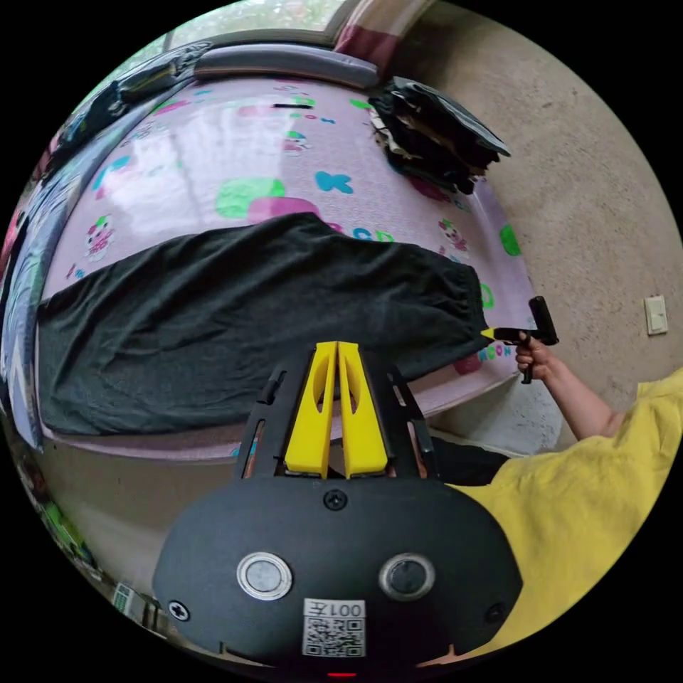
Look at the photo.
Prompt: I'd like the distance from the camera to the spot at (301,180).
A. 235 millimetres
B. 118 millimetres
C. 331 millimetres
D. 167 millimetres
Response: C. 331 millimetres

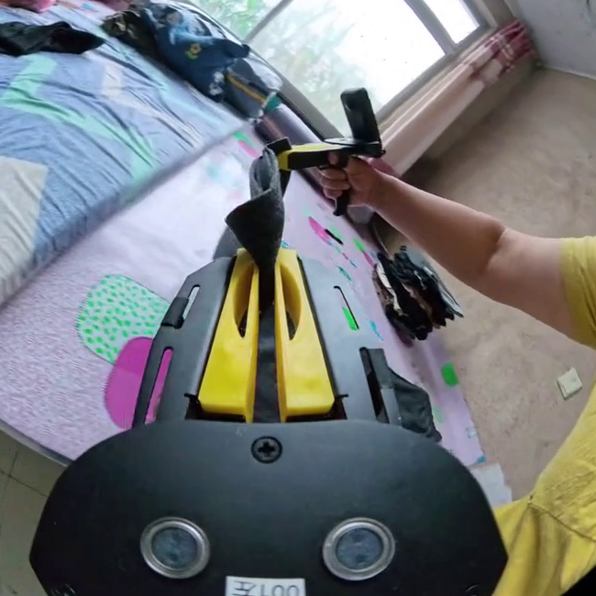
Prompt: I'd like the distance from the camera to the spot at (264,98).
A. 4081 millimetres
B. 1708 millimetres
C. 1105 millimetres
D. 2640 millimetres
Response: C. 1105 millimetres

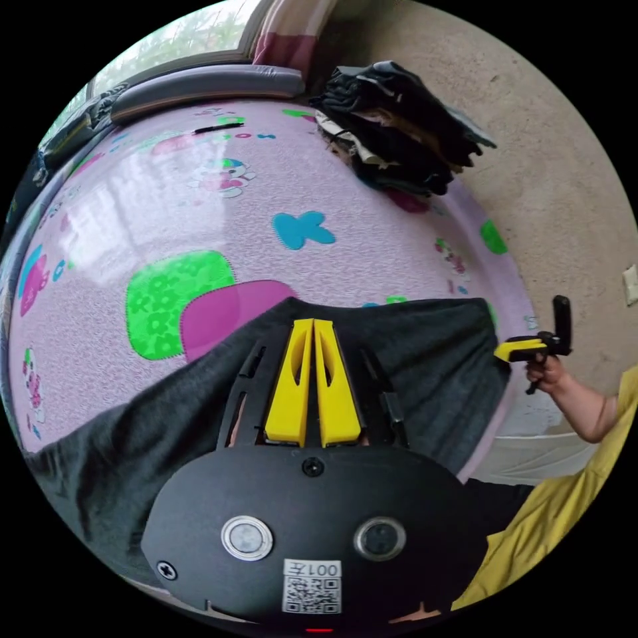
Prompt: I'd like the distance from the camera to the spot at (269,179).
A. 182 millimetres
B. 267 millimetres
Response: B. 267 millimetres

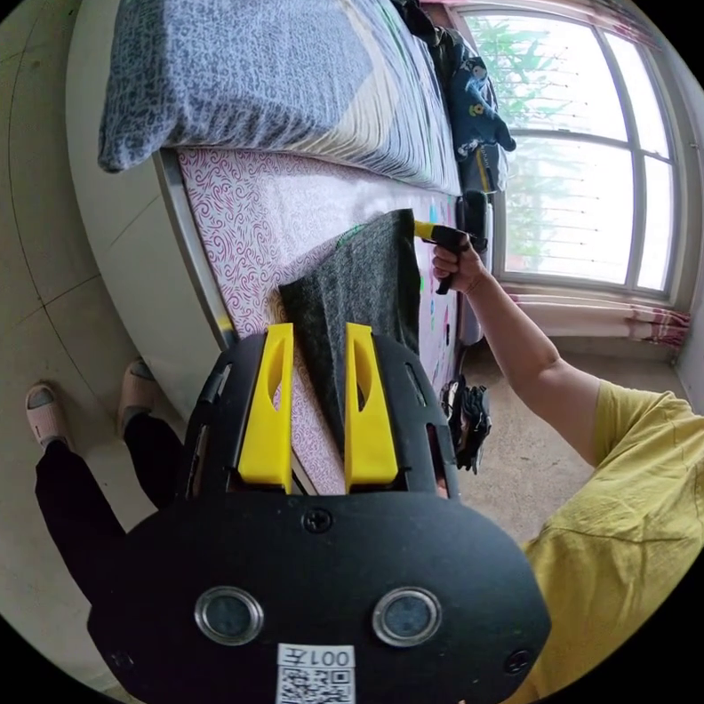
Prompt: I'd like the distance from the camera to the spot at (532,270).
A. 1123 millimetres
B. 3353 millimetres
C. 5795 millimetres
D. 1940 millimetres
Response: D. 1940 millimetres

